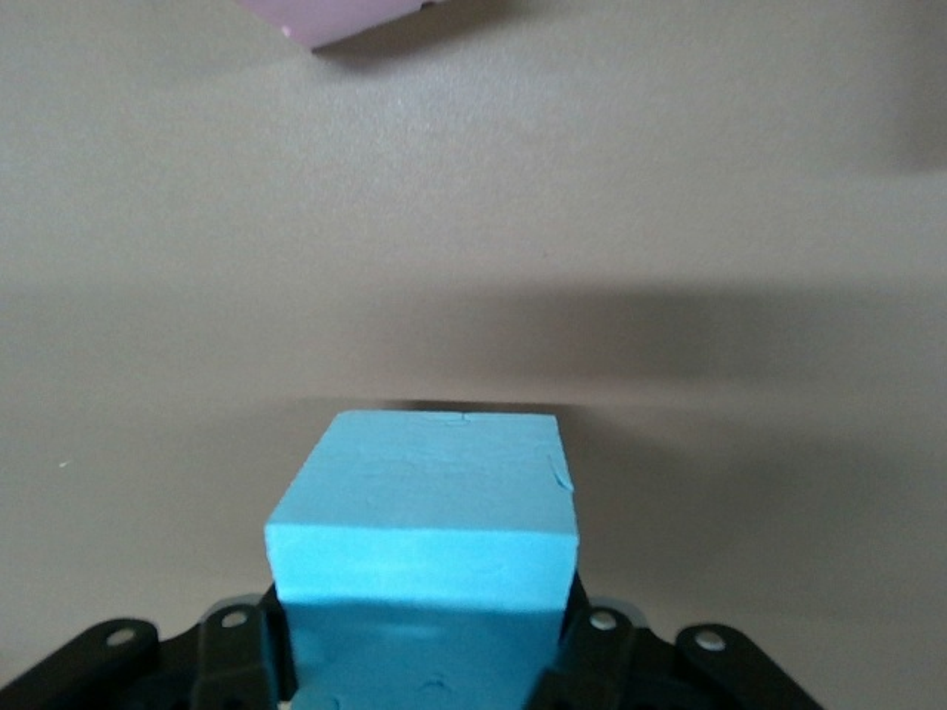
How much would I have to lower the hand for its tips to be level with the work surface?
The drop is 46 mm.
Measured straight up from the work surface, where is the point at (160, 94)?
It's 0 mm up.
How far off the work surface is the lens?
It's 189 mm up.
